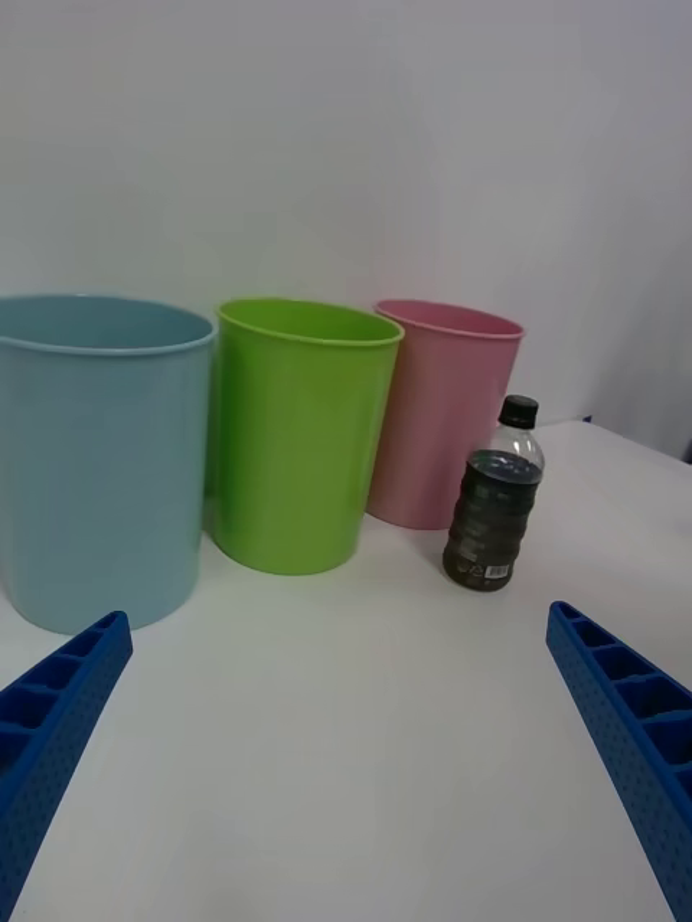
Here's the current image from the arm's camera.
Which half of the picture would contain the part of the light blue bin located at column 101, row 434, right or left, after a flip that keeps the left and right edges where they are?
left
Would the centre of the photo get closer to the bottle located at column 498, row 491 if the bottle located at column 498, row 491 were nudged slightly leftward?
yes
